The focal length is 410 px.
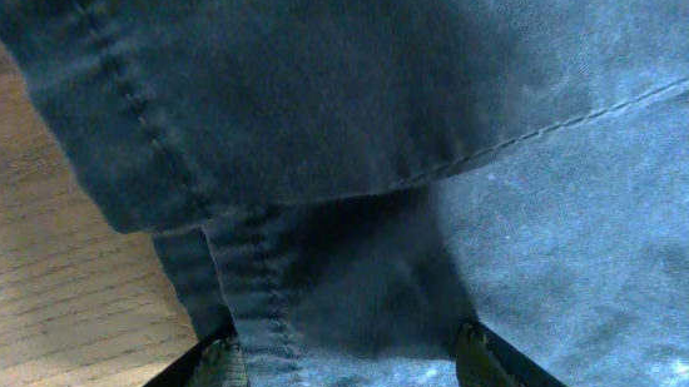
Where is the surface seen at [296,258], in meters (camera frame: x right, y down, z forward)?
(-0.010, 0.014, 0.085)

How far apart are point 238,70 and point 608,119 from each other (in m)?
0.08

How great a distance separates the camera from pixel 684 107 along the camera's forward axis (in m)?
0.09

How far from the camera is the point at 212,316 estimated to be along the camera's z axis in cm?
8.9

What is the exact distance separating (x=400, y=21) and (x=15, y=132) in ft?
0.25

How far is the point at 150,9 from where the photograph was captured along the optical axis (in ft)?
0.23

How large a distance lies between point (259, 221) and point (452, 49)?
0.170 feet

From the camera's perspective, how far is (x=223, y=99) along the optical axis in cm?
7.7

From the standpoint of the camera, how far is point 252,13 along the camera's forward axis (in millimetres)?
73

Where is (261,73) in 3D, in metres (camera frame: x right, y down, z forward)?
(-0.016, -0.022, 0.076)

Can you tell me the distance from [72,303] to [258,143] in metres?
0.05

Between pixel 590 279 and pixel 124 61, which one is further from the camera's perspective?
pixel 590 279

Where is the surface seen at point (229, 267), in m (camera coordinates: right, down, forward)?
(-0.024, 0.015, 0.084)

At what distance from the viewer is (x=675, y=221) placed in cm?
9.5

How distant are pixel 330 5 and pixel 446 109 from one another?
3.0 centimetres

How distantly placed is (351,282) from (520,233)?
1.55 inches

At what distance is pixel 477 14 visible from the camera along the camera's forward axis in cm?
7.9

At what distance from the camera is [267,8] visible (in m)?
0.07

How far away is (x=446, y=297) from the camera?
0.300 feet
